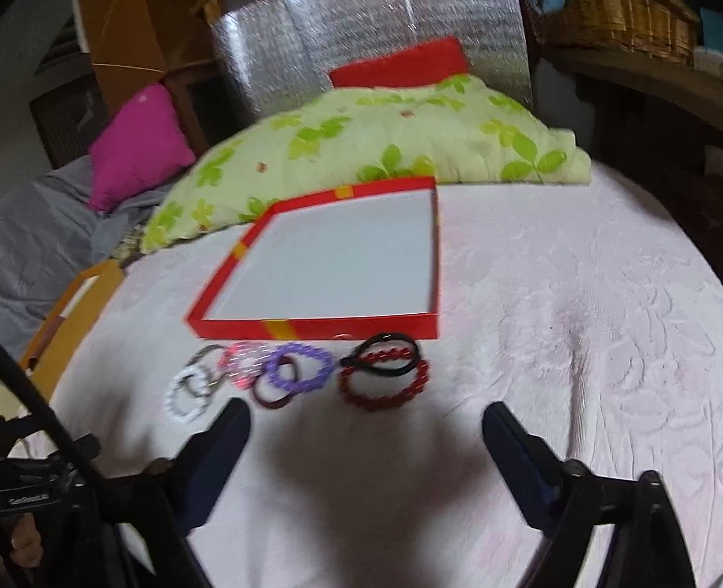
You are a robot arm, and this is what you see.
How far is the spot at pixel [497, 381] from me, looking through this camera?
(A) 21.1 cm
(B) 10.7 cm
(A) 21.1 cm
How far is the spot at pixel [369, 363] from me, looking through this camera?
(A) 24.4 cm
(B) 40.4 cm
(A) 24.4 cm
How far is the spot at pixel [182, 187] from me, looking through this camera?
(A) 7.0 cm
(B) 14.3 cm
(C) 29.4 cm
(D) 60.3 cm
(D) 60.3 cm
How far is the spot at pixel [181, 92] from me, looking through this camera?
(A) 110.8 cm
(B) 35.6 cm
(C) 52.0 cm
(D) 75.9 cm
(D) 75.9 cm
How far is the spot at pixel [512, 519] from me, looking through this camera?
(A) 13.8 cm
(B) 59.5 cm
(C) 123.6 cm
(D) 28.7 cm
(A) 13.8 cm
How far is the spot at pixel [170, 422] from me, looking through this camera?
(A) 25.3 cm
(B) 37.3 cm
(A) 25.3 cm
